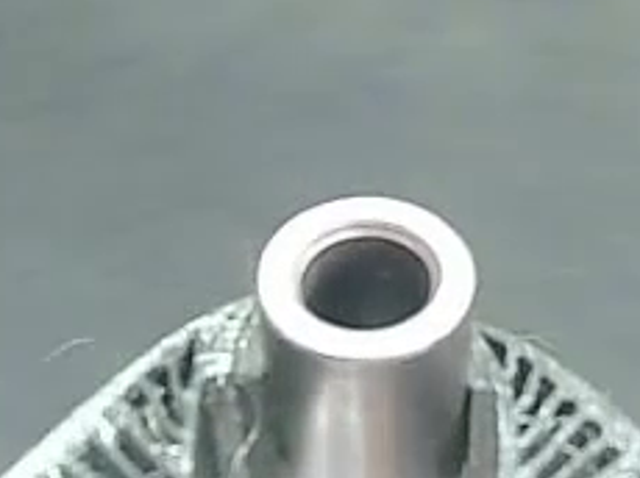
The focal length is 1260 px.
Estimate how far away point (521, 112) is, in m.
0.32
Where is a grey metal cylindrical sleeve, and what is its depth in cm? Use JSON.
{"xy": [365, 396], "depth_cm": 11.0}
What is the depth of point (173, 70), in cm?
30.1
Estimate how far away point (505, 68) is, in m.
0.32
